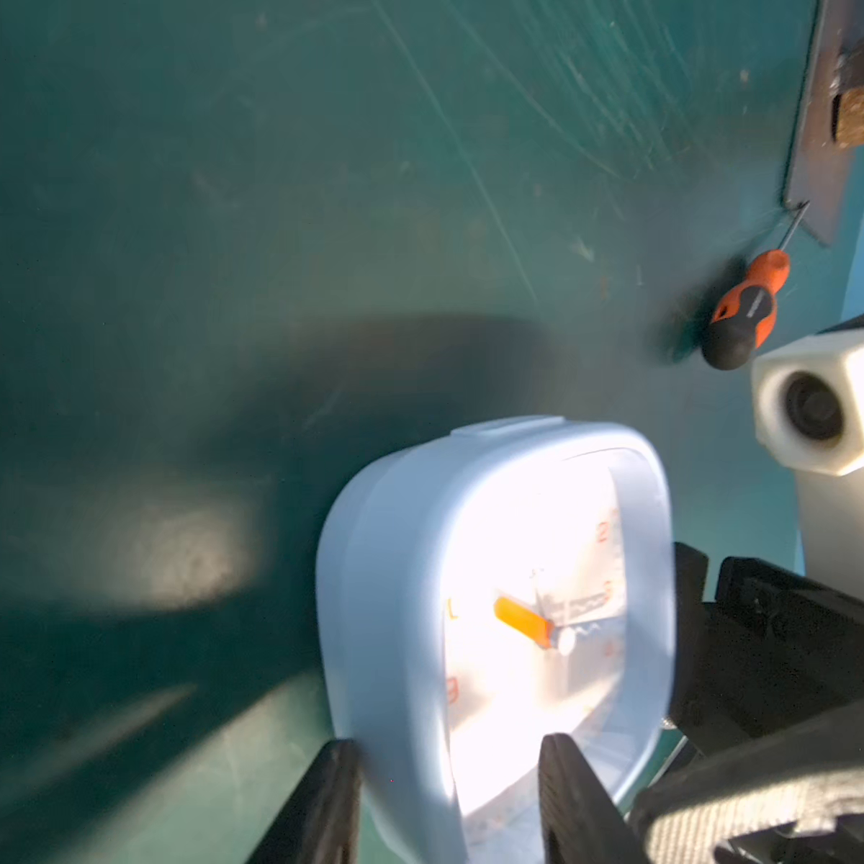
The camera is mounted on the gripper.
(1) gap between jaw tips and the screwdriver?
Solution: ~213 mm
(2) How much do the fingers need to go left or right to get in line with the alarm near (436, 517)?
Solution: left 3 mm
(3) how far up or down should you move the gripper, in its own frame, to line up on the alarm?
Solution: up 43 mm
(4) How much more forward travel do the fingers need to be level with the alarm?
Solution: ~7 mm
